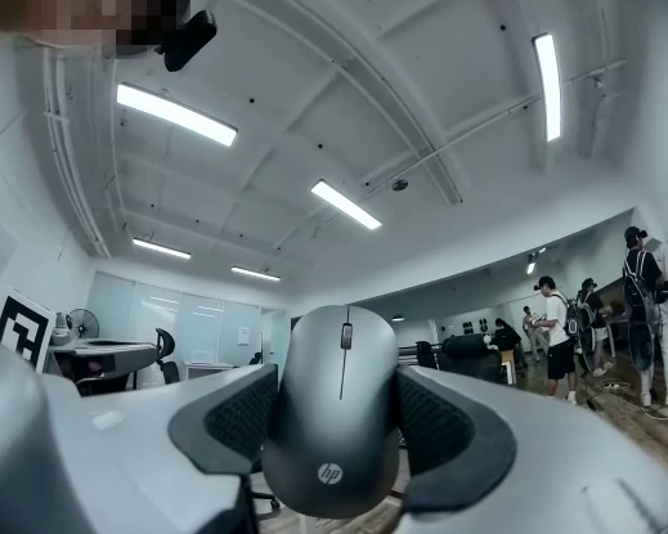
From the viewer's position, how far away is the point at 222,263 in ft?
17.30

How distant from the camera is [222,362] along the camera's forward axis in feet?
14.43

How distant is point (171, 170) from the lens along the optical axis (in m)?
2.59

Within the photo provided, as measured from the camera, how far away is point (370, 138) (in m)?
2.44

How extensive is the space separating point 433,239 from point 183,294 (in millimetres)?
6066

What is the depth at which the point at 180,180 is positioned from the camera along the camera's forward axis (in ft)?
9.38

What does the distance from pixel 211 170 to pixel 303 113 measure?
6.140ft

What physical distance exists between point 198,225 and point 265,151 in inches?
108.95

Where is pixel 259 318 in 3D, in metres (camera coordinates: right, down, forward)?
(-2.265, 1.558, 5.533)

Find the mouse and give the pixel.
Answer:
[340,411]

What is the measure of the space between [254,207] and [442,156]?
3536mm

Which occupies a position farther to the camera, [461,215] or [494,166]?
[461,215]

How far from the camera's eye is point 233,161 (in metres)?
2.73

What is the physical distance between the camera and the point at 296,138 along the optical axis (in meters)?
2.43

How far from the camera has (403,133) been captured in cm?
212.4

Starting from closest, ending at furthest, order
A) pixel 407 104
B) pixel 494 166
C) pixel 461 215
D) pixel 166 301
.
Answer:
pixel 407 104, pixel 494 166, pixel 461 215, pixel 166 301

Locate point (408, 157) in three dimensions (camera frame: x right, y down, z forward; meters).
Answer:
(1.156, -1.706, 2.666)

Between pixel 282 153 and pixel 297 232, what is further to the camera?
pixel 297 232
